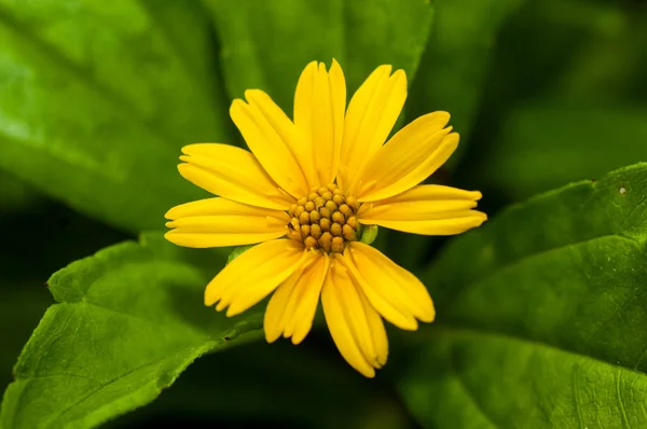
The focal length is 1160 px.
Tell me the distance from the viewpoint to the yellow flower at (324, 208). Use cm. Answer: 10.9 cm
quick q: the surface at (55, 63) farther from cam than the yellow petal at (370, 120)? Reply YES or NO. Answer: YES
How far is the surface at (150, 326) away from the yellow petal at (370, 120) (cm)? Answer: 3.0 cm
